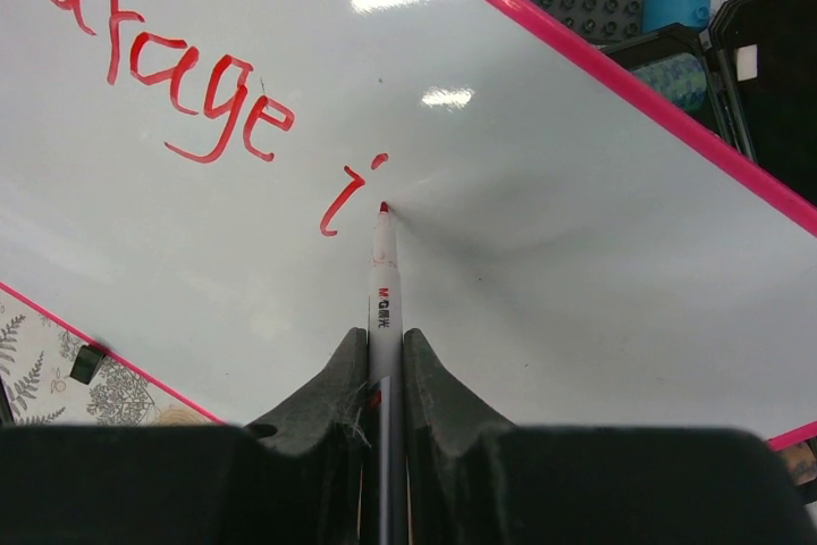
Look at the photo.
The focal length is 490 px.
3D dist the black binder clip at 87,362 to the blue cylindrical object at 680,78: 0.416 m
